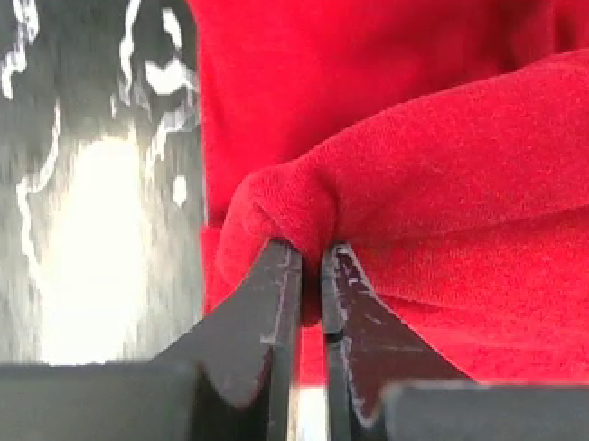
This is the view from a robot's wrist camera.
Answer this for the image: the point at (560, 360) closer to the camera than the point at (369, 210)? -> No
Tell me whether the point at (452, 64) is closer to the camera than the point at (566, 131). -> No
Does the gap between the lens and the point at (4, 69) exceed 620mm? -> No
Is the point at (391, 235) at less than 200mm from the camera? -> Yes
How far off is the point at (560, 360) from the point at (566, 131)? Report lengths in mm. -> 68mm
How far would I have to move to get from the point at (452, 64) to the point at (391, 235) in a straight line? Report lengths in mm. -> 143mm
